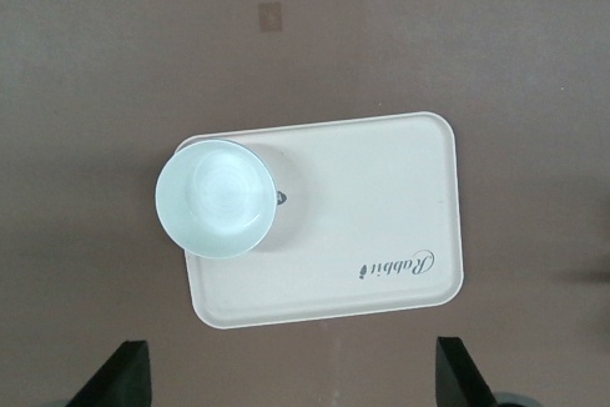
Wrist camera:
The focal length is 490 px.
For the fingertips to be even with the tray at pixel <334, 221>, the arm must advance 37.1 cm.
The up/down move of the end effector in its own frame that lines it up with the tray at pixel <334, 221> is 3.3 cm down.
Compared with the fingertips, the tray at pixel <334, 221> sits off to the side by 2.0 cm right.
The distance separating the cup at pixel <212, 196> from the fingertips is 36.9 cm.
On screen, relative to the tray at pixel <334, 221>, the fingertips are lower.
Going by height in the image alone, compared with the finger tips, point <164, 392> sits lower.
